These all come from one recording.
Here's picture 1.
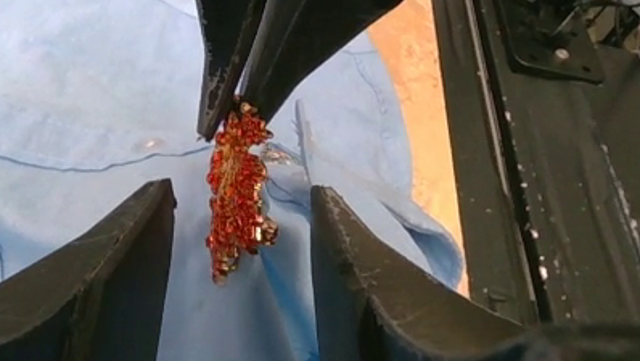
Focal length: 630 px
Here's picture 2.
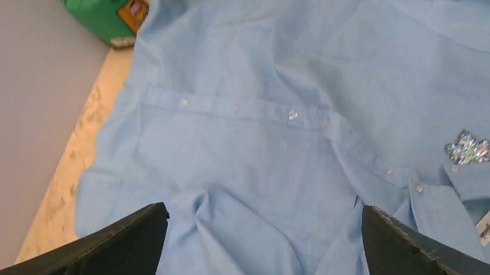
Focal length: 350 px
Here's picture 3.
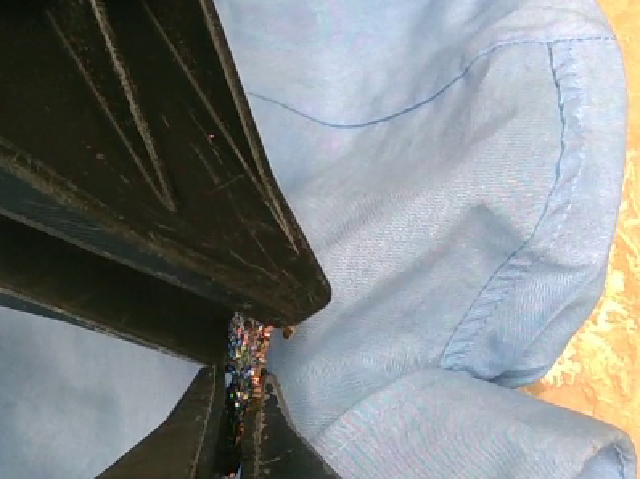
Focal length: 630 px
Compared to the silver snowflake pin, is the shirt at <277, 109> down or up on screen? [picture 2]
up
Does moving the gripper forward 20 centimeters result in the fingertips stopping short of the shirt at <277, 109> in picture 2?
Yes.
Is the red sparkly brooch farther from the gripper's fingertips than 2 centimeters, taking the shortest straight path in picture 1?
No.
